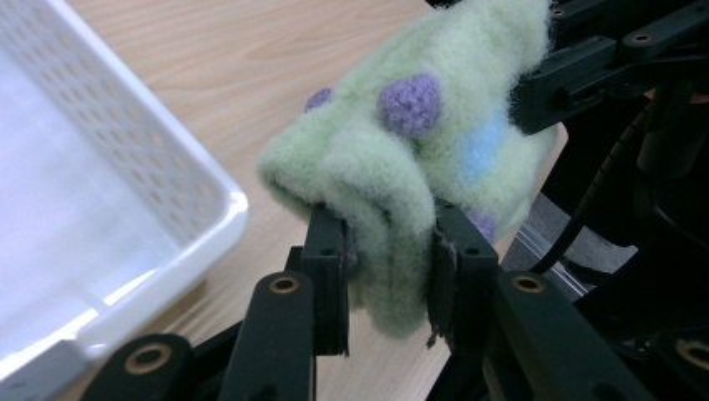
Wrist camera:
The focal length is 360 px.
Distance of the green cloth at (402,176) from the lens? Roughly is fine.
0.08 m.
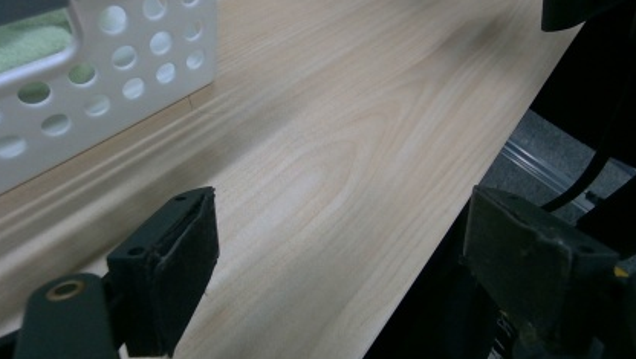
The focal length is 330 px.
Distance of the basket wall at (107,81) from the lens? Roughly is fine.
0.12 m.
